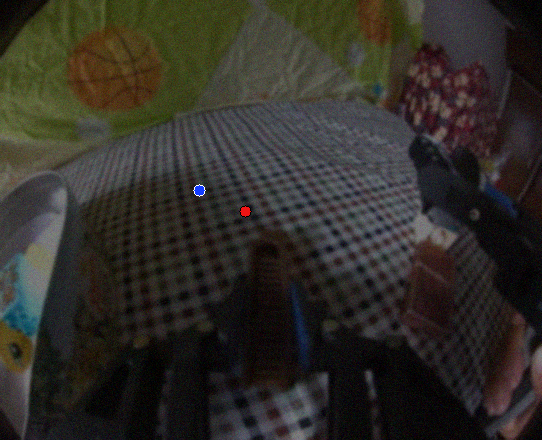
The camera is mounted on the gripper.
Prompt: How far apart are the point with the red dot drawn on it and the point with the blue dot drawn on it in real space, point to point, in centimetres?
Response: 6 cm

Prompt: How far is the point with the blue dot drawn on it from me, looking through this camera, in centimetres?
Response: 20 cm

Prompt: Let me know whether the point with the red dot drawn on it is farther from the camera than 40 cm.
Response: no

